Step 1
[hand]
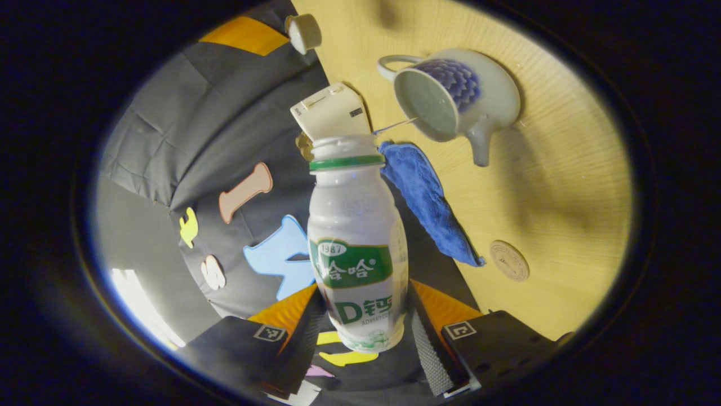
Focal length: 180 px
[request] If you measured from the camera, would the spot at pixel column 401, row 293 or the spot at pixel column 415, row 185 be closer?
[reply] The spot at pixel column 401, row 293, by the look of it.
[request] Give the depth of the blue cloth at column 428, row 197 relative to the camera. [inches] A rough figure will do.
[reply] Depth: 16 inches.
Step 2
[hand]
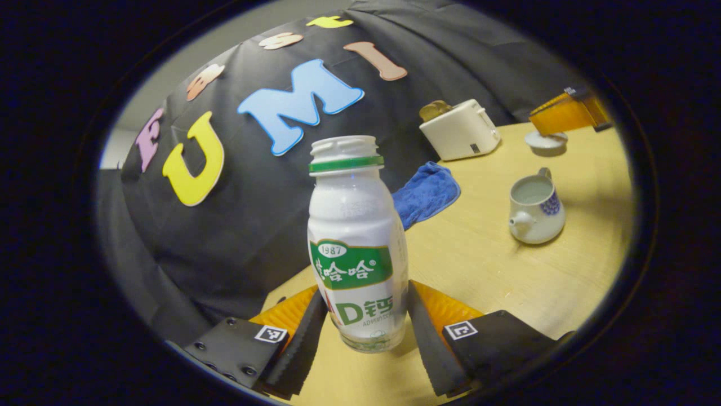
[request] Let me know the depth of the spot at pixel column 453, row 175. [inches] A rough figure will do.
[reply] It's about 20 inches away.
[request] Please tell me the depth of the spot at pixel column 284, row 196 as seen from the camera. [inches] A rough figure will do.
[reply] 23 inches or so.
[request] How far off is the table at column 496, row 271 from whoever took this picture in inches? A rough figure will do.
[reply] Roughly 7 inches from the viewpoint.
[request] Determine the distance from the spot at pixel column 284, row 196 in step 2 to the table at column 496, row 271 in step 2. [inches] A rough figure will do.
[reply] My estimate is 25 inches.
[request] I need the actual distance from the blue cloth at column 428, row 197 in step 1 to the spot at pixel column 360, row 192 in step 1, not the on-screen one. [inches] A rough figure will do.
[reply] Somewhere around 13 inches.
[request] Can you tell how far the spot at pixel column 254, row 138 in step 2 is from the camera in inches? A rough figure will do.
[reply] Estimated at 21 inches.
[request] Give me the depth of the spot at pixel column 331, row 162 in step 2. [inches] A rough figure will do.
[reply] Depth: 3 inches.
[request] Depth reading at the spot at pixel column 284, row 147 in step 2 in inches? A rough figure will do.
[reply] Somewhere near 22 inches.
